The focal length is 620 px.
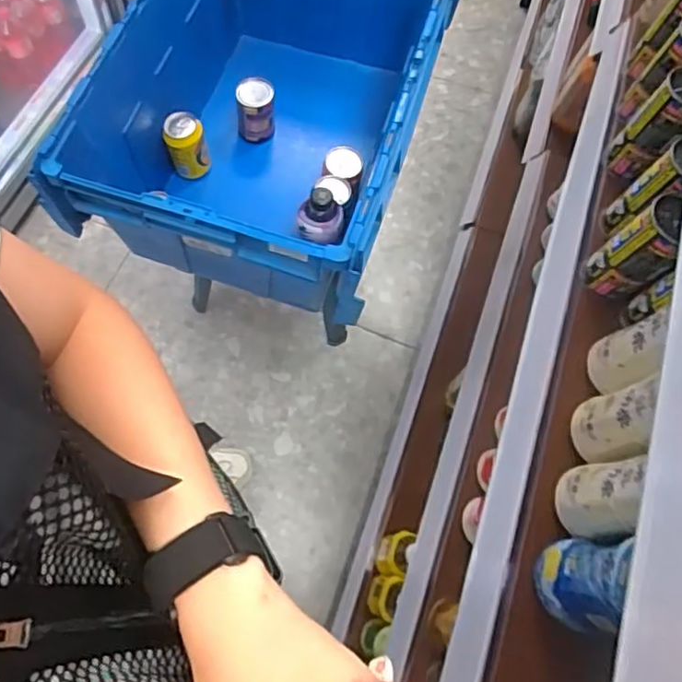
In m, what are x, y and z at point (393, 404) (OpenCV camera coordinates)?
(0.104, 0.122, 1.376)

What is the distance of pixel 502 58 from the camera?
1.67 meters

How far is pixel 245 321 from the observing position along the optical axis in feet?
4.63

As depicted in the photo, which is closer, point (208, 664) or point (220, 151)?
point (208, 664)

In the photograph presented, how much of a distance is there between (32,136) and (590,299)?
1317 mm

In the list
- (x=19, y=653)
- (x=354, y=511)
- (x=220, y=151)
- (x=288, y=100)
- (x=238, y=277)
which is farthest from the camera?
(x=354, y=511)

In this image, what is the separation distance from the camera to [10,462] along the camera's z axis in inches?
8.81

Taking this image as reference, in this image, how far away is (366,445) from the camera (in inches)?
52.81

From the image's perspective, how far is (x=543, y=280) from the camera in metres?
0.83

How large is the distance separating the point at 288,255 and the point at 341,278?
0.228ft

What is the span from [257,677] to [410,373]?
3.651 ft

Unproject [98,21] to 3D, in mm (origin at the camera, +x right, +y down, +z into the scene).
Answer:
(-611, -805, 1386)

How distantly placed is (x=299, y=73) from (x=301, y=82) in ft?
0.06

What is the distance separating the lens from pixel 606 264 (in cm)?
64.2

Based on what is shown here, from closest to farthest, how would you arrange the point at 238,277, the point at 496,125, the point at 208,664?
1. the point at 208,664
2. the point at 238,277
3. the point at 496,125

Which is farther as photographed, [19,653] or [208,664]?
[208,664]

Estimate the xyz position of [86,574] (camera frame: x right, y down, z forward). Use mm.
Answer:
(-124, 111, 306)

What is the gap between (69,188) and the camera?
70.4 centimetres

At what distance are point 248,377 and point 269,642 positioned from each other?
3.550ft

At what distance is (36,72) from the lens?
137.0 centimetres

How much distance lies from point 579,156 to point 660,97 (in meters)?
0.23

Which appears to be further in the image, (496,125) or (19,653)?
(496,125)

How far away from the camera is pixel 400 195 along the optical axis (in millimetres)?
1556
